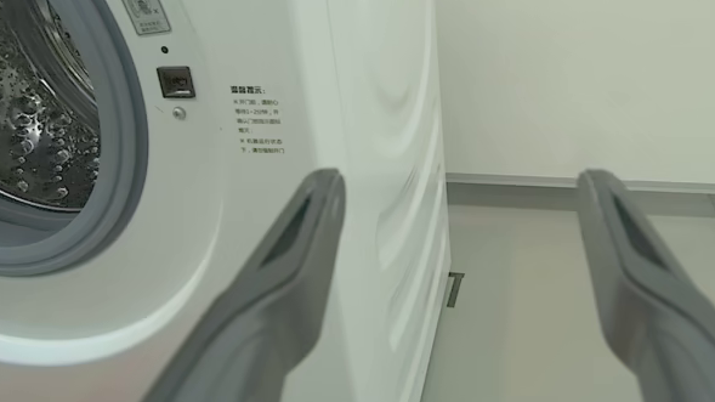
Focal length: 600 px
Out of pixel (569, 330) and pixel (4, 215), closest to the camera is pixel (4, 215).
The straight-line distance between pixel (45, 401) and pixel (639, 326) is 58.6 cm.
Pixel (17, 173) appears at a camera distance of 57.9 cm.
Pixel (45, 401) lies at roughly 55.8 cm from the camera.
The range from the camera to pixel (639, 326) is 7.7 cm.
Pixel (477, 401) is at a depth of 71.6 cm.
Looking through the camera, pixel (176, 37) is about 36.8 cm away.
